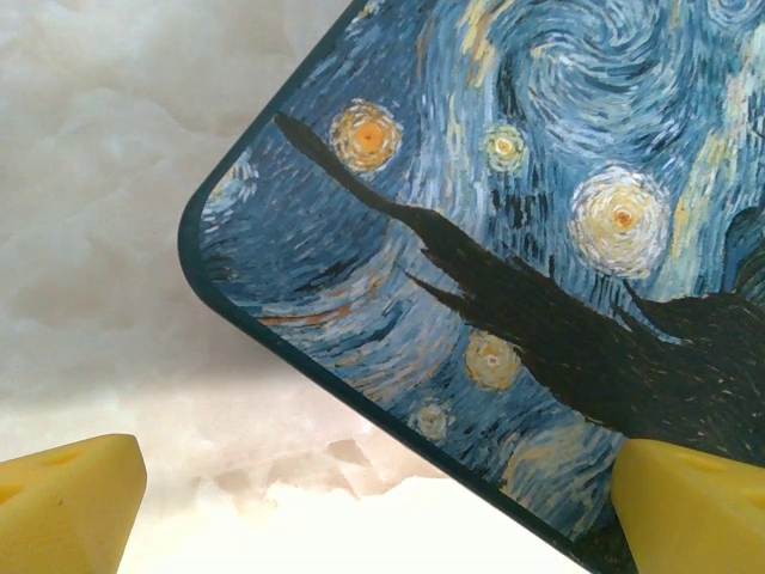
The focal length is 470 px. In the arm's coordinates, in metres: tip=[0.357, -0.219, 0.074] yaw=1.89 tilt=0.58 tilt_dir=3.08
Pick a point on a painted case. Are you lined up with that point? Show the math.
Painted case: at (487, 220)
Spot straight below the gripper: (333, 409)
Error right in the picture: about 0.020 m
Error up in the picture: about 0.048 m
Picture right, in the arm's axes = (cos(yaw), sin(yaw)) = (cos(1.89), sin(1.89)) = (-0.314, 0.949)
Picture up, in the arm's axes = (-sin(yaw), cos(yaw)) = (-0.949, -0.314)
Move = error right * picture right + error up * picture up = 0.020 * (-0.314, 0.949) + 0.048 * (-0.949, -0.314) = (-0.052, 0.004) m
Goal = tip + move = (0.357, -0.219) + (-0.052, 0.004) = (0.305, -0.215) m
Distance to move = sqrt((-0.052)^2 + 0.004^2) = 0.052 m
Lined up (within 0.02 m)? 0.052 >= 0.02, so no
